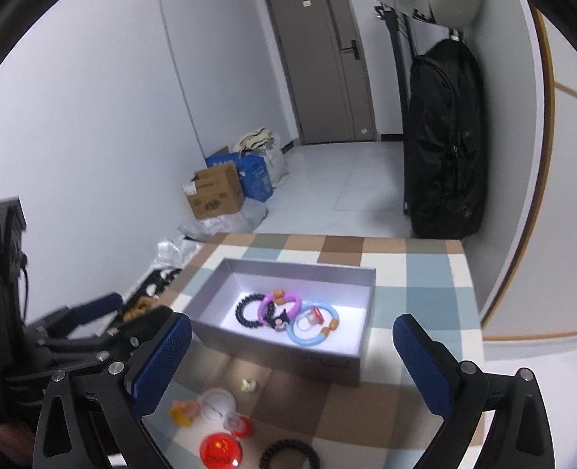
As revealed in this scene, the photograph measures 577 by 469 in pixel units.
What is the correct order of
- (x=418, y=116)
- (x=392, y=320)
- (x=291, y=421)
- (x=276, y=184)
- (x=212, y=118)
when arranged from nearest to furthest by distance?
(x=291, y=421) < (x=392, y=320) < (x=418, y=116) < (x=212, y=118) < (x=276, y=184)

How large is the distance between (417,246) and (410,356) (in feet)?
0.902

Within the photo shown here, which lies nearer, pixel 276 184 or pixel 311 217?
pixel 311 217

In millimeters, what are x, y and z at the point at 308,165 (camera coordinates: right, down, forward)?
(163, -579, 1962)

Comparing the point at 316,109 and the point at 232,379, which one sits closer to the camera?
the point at 232,379

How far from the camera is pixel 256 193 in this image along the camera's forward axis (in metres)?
1.439

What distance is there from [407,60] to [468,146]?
859 mm

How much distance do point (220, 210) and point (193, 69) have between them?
0.947 meters

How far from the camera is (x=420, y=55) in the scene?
337mm

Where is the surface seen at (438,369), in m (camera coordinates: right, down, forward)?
(0.049, 0.044, 0.058)

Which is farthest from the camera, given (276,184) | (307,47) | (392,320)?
(307,47)

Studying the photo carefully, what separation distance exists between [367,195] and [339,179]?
30.8cm

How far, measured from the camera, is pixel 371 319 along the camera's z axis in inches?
8.57

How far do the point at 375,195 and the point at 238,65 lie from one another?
1.467m

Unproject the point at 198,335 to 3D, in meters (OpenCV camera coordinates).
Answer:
(-0.100, 0.111, 0.238)

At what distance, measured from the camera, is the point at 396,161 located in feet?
5.627

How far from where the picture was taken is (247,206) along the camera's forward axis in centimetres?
128.7

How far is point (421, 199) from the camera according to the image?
0.455 metres

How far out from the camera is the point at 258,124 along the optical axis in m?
1.920

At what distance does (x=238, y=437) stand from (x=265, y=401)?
1.82 inches

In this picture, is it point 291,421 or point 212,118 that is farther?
point 212,118

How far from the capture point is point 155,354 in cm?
6.8

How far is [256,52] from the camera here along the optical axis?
1.761 metres
